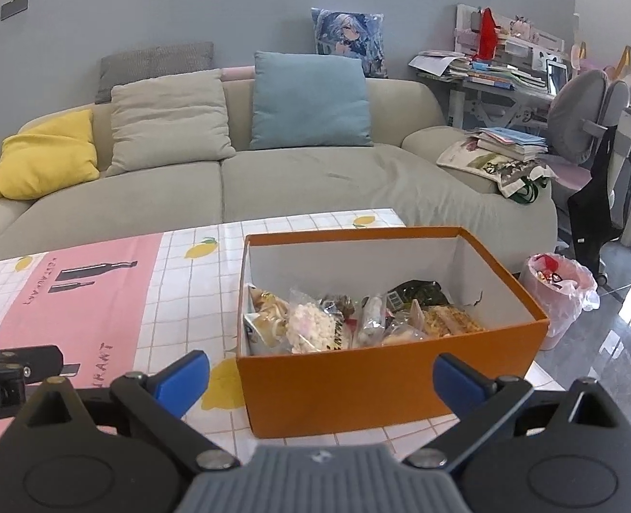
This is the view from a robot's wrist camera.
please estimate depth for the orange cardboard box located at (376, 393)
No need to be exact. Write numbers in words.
three hundred four millimetres
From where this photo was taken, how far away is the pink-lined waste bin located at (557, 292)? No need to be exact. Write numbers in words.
eight hundred fourteen millimetres
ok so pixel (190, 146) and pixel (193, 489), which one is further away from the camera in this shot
pixel (190, 146)
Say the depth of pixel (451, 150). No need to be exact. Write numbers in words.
one thousand two hundred seventeen millimetres
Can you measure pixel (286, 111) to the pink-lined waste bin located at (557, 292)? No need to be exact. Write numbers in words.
one thousand seventy-three millimetres
